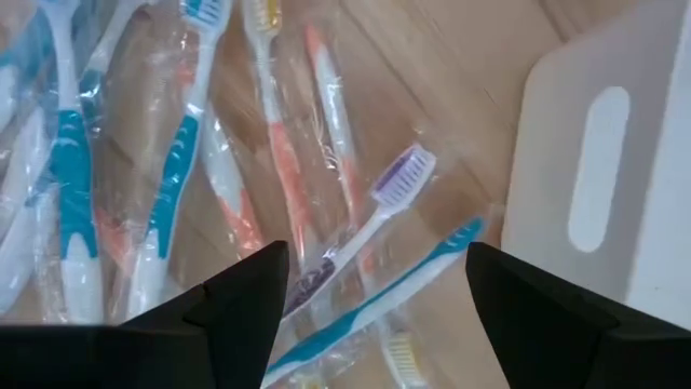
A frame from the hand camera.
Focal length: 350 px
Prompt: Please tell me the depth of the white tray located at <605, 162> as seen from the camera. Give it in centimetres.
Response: The depth is 12cm.

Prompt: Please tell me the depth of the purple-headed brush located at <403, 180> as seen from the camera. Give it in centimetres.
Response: The depth is 16cm.

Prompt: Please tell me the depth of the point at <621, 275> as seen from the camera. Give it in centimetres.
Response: The depth is 11cm.

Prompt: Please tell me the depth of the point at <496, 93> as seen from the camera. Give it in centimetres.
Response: The depth is 18cm.

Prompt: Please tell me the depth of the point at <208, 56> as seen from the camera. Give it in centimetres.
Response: The depth is 14cm.

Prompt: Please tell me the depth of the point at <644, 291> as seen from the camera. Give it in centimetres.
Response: The depth is 11cm.

